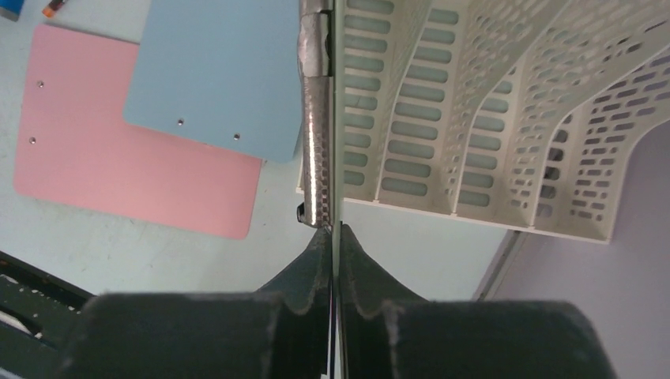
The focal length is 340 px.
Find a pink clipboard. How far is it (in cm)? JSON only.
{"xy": [99, 163], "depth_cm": 43.7}
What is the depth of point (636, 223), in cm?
32.6
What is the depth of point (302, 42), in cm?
9.7
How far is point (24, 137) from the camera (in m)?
0.436
